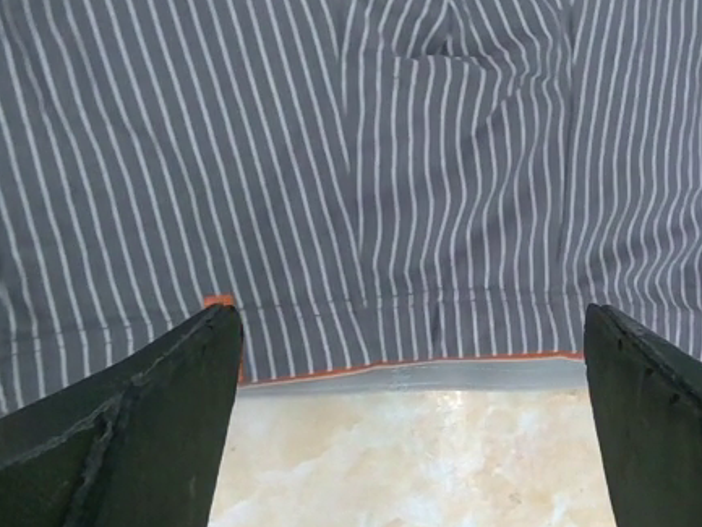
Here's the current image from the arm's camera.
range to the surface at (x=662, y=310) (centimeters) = 29
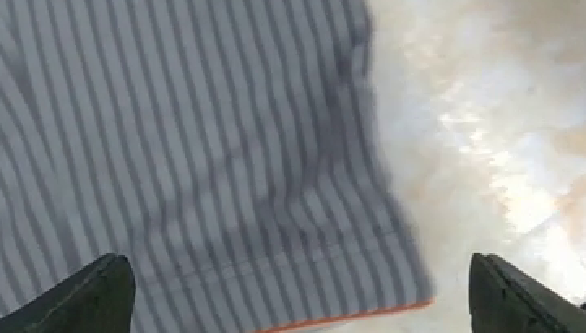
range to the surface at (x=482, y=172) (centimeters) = 24
